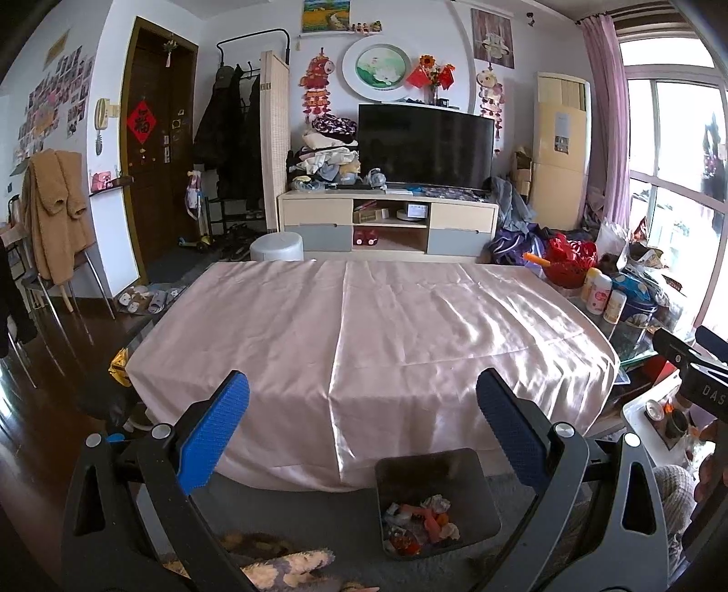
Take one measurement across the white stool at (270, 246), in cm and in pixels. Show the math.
Physical size ≈ 30.3 cm
Edges: (249, 247), (303, 246)
Size in pixels = √((303 - 249)² + (247 - 246)²) = 54 px
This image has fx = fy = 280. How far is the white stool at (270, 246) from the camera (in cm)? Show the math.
Distance = focal length · physical size / size in pixels = 280 · 30.3 / 54 = 157.1 cm
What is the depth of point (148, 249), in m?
1.78
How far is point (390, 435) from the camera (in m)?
0.41
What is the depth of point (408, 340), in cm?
50.0
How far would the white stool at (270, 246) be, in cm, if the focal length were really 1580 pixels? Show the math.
Distance = focal length · physical size / size in pixels = 1580 · 30.3 / 54 = 886.6 cm
